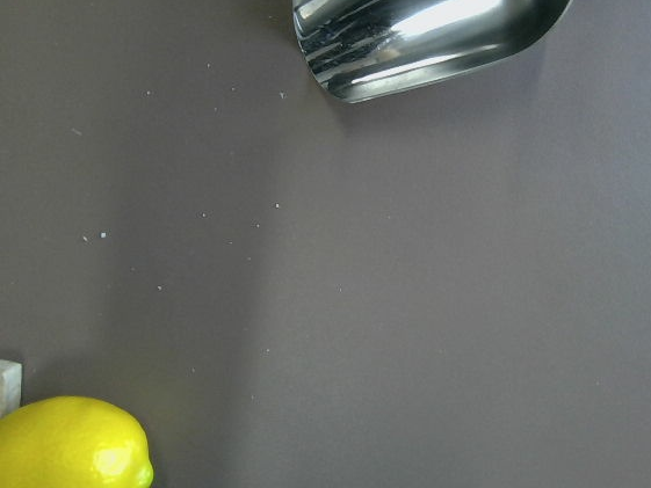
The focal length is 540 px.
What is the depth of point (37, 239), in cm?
31.3
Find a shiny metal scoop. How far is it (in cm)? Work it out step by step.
Pixel: (435, 6)
Edges: (293, 17), (558, 17)
Apparent size = 558 - 293 = 265 px
Real size: about 13.5 cm
Distance from the camera = focal length * real size / apparent size = 540 * 13.5 / 265 = 27.5 cm
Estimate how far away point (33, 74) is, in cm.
30.2
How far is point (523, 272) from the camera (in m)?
0.32
